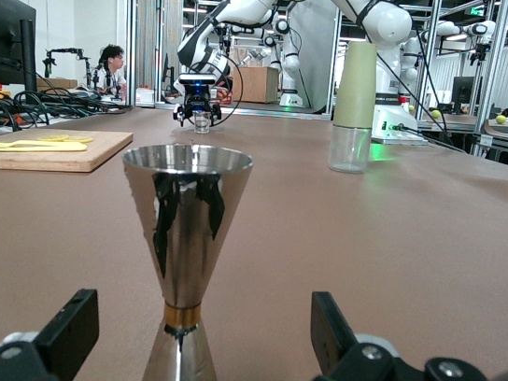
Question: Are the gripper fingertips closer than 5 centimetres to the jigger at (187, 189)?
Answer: no

